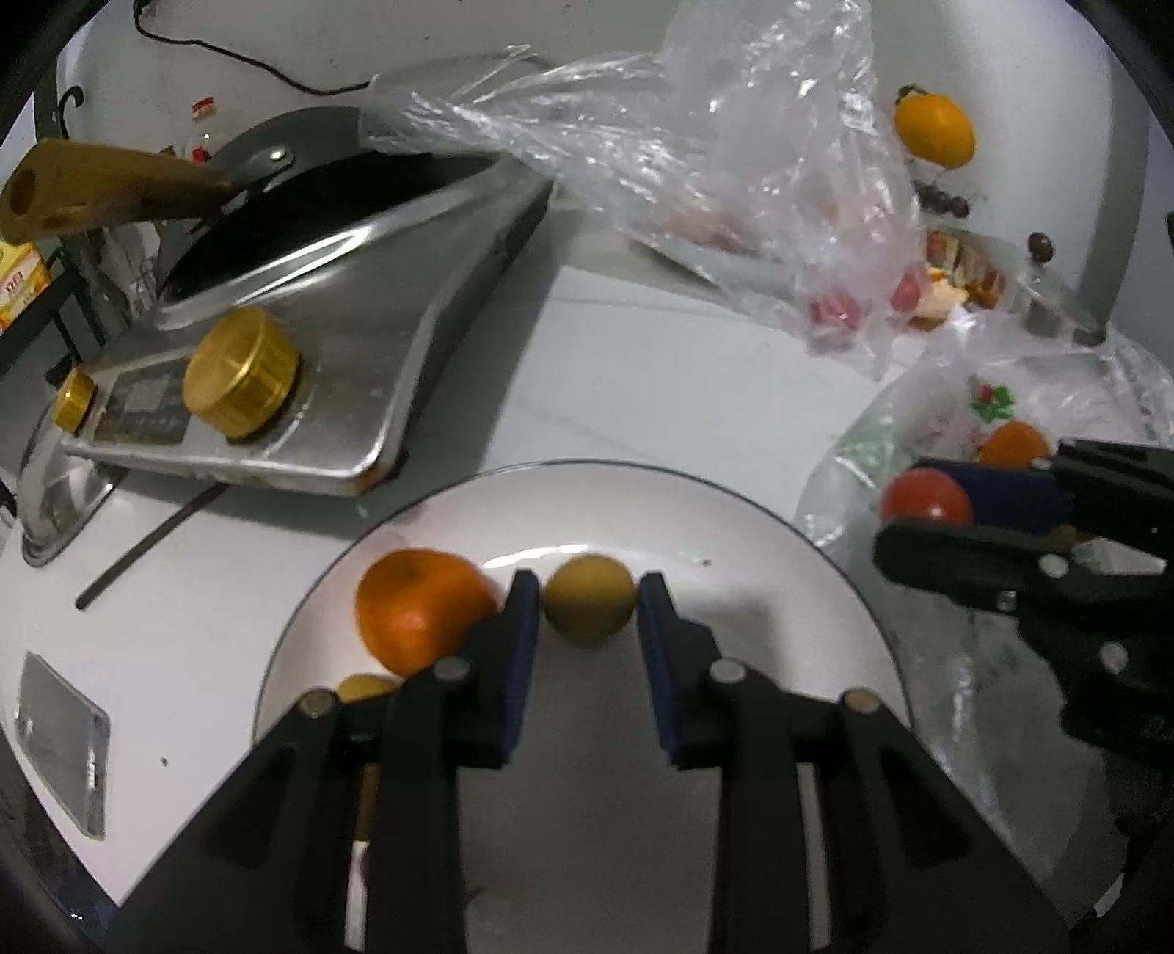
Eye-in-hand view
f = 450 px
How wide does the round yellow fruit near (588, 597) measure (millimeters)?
24 millimeters.
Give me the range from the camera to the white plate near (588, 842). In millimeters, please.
89 millimeters.
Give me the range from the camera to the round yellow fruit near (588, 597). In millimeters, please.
110 millimeters.
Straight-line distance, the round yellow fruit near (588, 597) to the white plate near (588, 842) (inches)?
2.8 inches.
